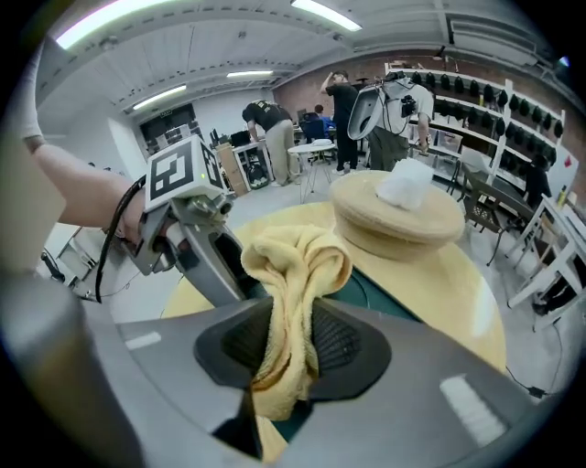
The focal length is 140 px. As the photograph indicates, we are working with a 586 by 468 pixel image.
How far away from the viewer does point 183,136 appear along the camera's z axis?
3615 millimetres

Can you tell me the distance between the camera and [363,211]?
0.173 meters

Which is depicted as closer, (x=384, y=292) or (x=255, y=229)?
(x=384, y=292)

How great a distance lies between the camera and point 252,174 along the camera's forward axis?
2255 millimetres

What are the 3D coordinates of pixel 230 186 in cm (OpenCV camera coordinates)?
(-115.8, -78.7, 227.5)

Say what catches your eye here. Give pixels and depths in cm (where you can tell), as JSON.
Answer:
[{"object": "box", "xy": [366, 297]}, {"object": "hat", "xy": [398, 215], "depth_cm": 15.3}, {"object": "cloth", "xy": [293, 284]}]

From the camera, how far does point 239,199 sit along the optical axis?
2245 millimetres

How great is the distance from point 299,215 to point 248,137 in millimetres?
2417

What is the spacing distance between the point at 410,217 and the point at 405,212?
0.034 feet

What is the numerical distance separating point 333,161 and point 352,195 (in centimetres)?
333.0

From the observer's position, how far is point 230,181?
209.7cm

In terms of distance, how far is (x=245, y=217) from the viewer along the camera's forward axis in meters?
1.822

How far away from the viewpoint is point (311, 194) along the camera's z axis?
1996 millimetres

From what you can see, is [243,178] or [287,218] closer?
[287,218]

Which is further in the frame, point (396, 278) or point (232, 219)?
point (232, 219)

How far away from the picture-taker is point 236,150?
6.178 ft

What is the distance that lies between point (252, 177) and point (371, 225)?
2.461 metres

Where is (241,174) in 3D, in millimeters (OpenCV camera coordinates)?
(-904, -958, 2142)
